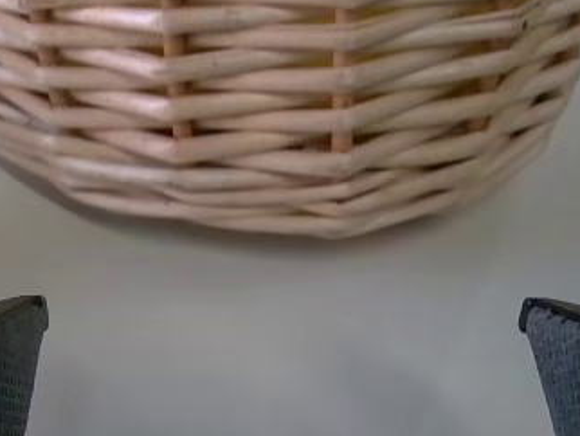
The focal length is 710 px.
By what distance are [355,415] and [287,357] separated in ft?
0.064

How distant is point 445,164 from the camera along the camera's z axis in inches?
6.80

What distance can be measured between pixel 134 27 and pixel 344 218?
6.6cm

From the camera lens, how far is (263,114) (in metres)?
0.154

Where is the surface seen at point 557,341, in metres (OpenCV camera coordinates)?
(0.037, 0.017, 0.100)

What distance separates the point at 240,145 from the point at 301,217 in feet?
0.084

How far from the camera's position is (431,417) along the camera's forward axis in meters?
0.146

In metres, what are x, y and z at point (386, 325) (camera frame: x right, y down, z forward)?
(0.022, 0.025, 0.164)

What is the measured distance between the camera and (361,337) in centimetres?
16.0

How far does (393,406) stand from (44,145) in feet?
0.322

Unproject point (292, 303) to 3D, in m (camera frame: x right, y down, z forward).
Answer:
(0.000, 0.020, 0.166)

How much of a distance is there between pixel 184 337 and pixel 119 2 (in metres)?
0.071

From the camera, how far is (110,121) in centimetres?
15.2

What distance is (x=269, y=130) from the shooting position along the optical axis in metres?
0.155

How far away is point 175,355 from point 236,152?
0.153ft

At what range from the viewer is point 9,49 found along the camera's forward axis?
0.153 meters

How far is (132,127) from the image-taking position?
0.152 m

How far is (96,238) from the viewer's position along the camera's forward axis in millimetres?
175
